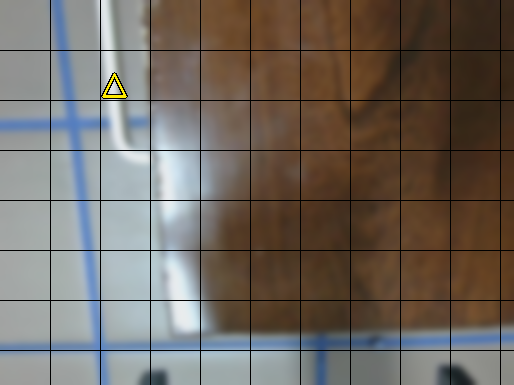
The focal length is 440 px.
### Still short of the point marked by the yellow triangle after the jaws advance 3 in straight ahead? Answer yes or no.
yes

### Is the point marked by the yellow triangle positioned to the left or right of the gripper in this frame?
left

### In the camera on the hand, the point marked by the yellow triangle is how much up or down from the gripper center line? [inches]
up 5 in

